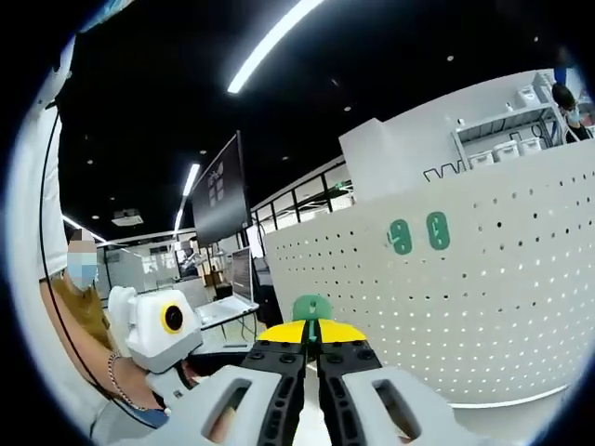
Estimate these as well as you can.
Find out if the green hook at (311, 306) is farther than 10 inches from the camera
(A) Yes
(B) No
B
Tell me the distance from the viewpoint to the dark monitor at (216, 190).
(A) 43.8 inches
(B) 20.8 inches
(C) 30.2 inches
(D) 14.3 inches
C
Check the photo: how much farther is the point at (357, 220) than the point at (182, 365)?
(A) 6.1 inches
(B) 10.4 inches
A
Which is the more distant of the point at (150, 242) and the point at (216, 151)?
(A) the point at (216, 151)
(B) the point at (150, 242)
B
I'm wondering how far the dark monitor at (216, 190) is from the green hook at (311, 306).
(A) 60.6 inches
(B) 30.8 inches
B
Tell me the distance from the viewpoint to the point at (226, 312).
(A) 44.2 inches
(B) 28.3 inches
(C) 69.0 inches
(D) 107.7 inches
B
